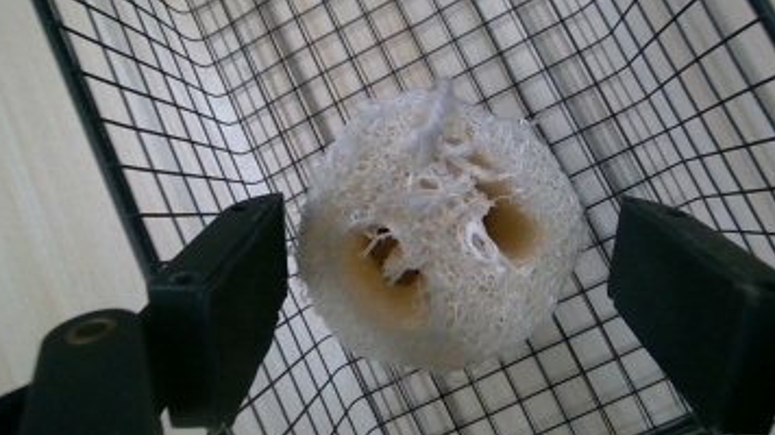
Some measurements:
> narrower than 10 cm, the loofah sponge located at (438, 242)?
Yes.
